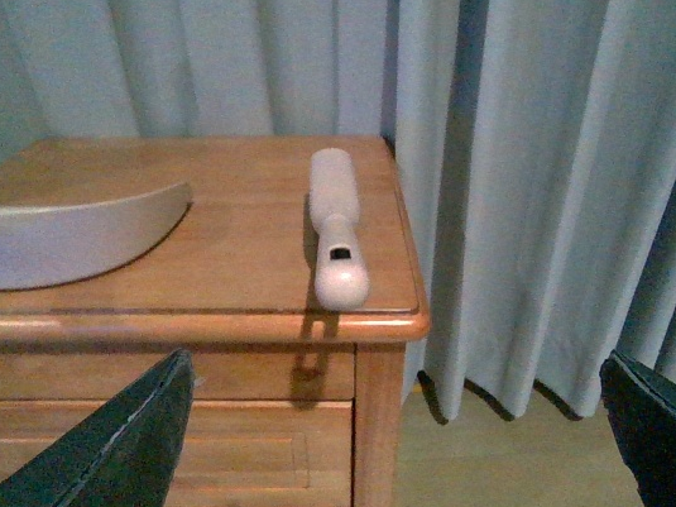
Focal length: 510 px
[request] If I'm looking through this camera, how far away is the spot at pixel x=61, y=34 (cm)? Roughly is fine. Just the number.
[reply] 64
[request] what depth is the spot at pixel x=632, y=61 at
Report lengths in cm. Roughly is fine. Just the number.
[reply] 61
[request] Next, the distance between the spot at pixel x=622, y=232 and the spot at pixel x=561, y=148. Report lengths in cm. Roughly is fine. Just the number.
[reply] 18
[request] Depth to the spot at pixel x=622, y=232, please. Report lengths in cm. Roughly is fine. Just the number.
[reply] 73
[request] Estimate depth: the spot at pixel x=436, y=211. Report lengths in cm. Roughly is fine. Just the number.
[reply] 75
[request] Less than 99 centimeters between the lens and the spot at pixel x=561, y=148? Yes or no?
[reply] yes
